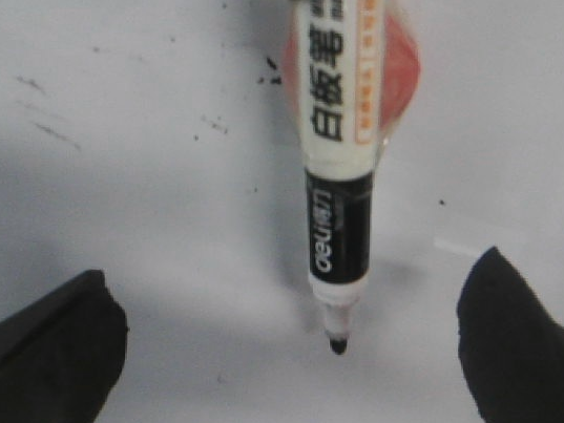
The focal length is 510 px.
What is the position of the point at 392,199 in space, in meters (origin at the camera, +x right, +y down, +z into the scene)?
(0.029, -0.003, 0.136)

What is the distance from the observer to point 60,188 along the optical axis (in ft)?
0.49

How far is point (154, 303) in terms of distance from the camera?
0.17 metres

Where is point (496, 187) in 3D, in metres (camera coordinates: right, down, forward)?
(0.054, -0.006, 0.130)

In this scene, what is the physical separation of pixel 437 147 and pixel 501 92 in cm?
1.9

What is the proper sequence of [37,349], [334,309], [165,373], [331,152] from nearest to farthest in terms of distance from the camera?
[37,349]
[331,152]
[334,309]
[165,373]

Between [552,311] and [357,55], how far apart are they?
0.339ft

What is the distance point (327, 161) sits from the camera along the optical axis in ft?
0.34

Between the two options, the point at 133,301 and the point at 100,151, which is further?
the point at 133,301

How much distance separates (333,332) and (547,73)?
0.08 metres

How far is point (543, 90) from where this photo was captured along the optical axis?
0.12 m

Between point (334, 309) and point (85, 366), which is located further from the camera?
point (334, 309)

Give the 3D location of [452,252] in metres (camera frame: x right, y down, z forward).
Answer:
(0.047, 0.011, 0.143)

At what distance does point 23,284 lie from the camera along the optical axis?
17.3 centimetres

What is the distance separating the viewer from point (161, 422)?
0.21m

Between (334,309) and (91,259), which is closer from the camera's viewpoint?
(334,309)

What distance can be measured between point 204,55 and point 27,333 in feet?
0.24

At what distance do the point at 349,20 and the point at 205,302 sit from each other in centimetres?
10.8

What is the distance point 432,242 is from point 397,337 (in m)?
0.04

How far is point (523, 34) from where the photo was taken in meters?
0.11

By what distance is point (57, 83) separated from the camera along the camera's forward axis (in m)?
0.13

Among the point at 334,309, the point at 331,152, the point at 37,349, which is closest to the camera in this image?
the point at 37,349

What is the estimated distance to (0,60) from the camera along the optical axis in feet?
0.42
